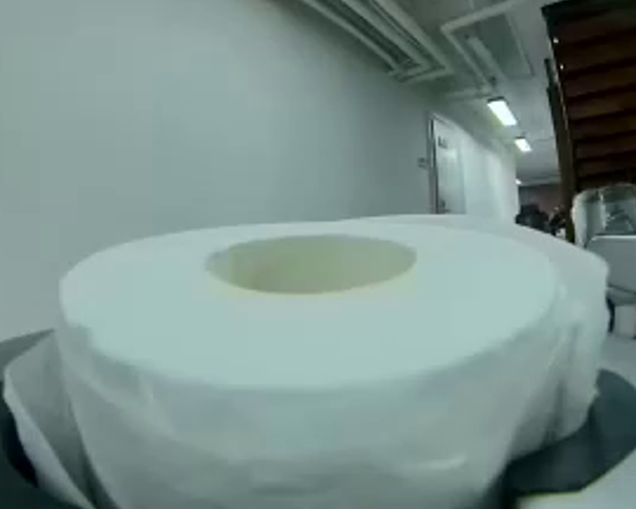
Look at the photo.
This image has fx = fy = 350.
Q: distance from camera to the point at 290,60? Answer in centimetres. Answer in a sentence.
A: The z-distance from the camera to the point at 290,60 is 210.8cm.
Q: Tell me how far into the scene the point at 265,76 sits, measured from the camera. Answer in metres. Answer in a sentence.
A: The distance from the camera to the point at 265,76 is 1.932m.
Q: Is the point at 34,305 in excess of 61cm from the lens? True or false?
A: true
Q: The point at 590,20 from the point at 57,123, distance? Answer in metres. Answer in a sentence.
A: The point at 590,20 and the point at 57,123 are 3.987m apart.
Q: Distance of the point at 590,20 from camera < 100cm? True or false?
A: false
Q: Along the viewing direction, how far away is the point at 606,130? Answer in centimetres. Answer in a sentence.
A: The depth of the point at 606,130 is 312.6cm.
